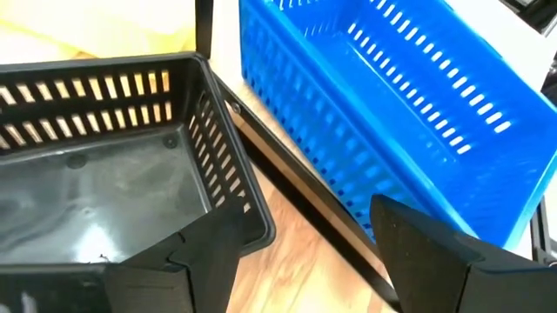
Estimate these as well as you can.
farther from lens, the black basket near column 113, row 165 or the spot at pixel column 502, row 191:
the black basket near column 113, row 165
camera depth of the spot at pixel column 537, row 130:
6 inches
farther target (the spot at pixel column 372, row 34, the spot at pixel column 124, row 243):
the spot at pixel column 372, row 34
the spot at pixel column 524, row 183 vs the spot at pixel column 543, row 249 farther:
the spot at pixel column 543, row 249
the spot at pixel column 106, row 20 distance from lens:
6 inches
